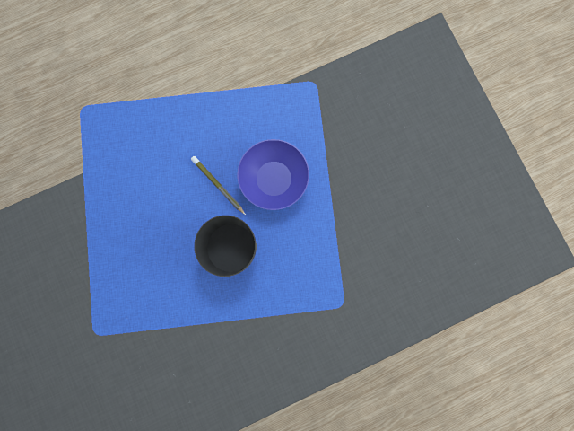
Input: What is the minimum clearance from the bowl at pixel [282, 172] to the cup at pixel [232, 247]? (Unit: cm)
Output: 3.6 centimeters
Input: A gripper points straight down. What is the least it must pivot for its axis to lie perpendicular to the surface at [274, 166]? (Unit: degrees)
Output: 1°
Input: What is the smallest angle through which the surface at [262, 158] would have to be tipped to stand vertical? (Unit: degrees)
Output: 46°
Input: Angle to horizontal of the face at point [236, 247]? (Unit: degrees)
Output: 0°
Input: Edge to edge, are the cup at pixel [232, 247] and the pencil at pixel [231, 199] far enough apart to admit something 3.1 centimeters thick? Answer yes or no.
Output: no
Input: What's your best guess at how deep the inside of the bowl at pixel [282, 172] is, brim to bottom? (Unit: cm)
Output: 3.5 centimeters
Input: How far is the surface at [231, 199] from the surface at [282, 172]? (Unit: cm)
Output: 10.1 centimeters
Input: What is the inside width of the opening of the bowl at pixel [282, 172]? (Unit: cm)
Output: 11.8 centimeters
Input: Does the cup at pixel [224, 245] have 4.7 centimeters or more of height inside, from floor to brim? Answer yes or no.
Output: yes
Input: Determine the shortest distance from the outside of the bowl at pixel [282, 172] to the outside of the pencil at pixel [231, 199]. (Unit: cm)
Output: 3.0 centimeters
